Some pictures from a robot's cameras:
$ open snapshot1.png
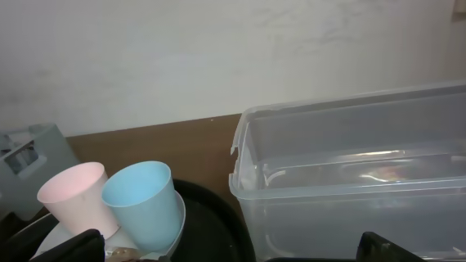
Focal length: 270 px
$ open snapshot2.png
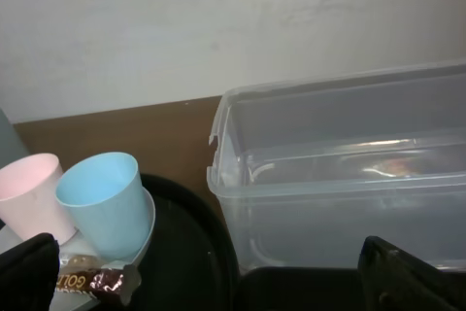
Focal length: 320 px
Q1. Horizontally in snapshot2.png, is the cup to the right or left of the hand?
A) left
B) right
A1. A

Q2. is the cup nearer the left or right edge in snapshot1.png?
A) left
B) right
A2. A

